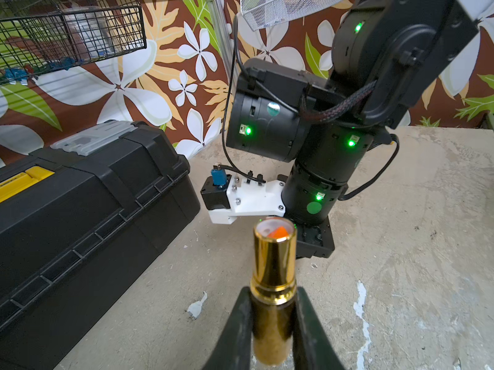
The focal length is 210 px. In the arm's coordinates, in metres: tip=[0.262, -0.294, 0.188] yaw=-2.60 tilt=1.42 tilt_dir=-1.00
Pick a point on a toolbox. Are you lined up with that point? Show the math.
Toolbox: pixel (88, 207)
Going straight down, the gripper lands at: (274, 298)
Error right in the picture ≈ -0.243 m
Error up in the picture ≈ 0.147 m
Picture right, in the arm's axes = (cos(yaw), sin(yaw)) = (cos(-2.60), sin(-2.60)) = (-0.857, -0.516)
Picture up, in the arm's axes = (-sin(yaw), cos(yaw)) = (0.516, -0.857)
Move = error right × picture right + error up × picture up = -0.243 × (-0.857, -0.516) + 0.147 × (0.516, -0.857) = (0.284, -0.001) m
New position = tip + move = (0.262, -0.294) + (0.284, -0.001) = (0.546, -0.295) m
Distance to move = √(0.284² + (-0.001)²) = 0.284 m
Lined up (within 0.02 m)? 0.284 ≥ 0.02, so no
